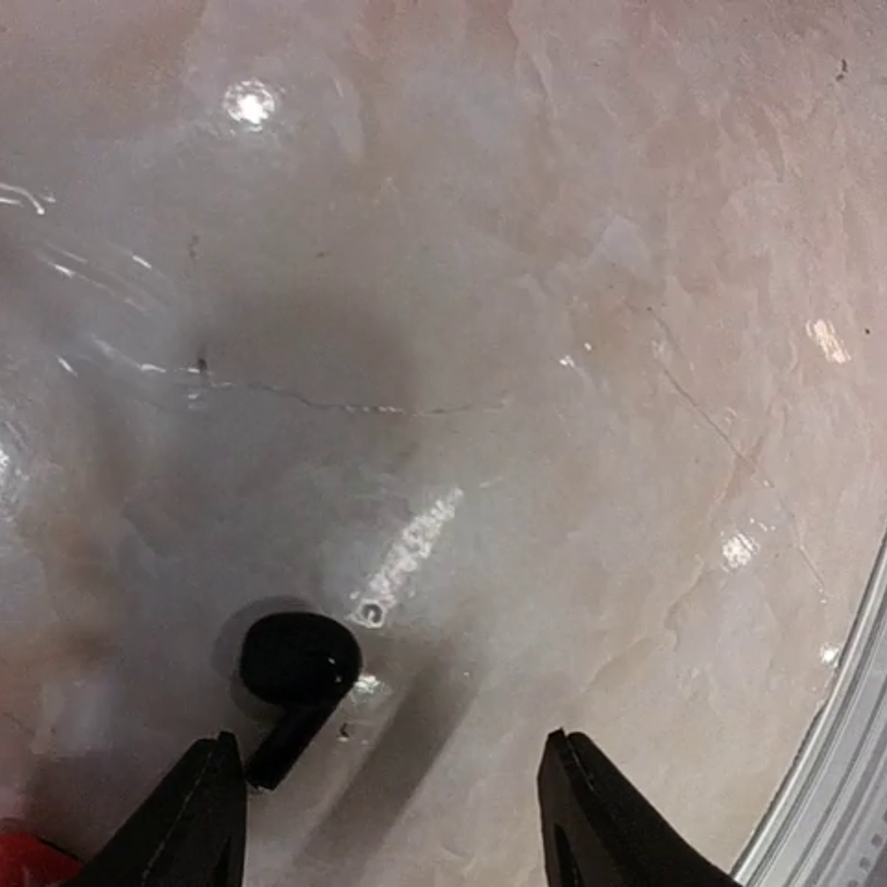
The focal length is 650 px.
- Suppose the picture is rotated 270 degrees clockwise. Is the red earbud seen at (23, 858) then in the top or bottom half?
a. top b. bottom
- b. bottom
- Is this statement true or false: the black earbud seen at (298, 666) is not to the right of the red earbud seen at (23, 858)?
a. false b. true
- a. false
